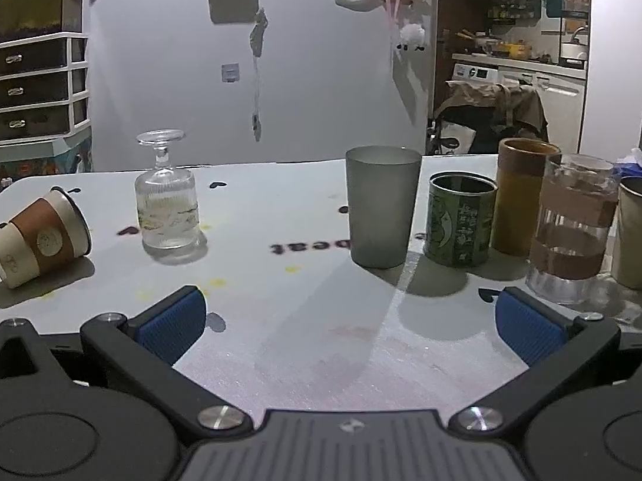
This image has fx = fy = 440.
After turning the image a quarter turn clockwise, would the tall brown cylindrical cup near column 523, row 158 sit above or below the frosted grey tumbler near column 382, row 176? -> Below.
In a left-to-right scan of the image, is the tall brown cylindrical cup met after or before the midpoint? -> After.
